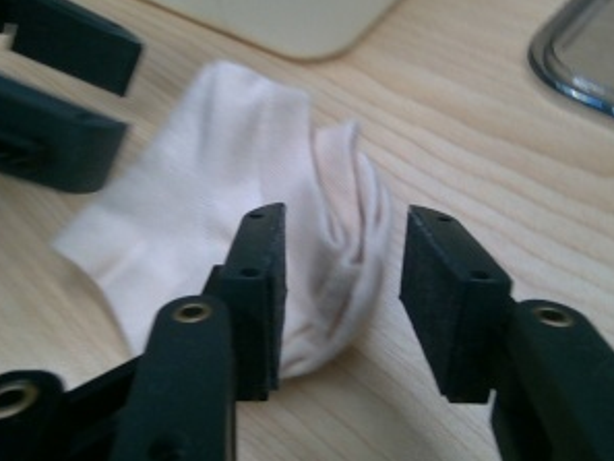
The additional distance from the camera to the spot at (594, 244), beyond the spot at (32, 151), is 3 cm.
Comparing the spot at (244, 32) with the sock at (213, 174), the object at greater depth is the spot at (244, 32).
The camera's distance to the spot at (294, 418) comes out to 12 cm.
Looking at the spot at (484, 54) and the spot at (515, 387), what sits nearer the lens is the spot at (515, 387).
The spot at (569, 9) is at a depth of 20 cm.
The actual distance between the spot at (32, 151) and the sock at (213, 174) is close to 5 cm.
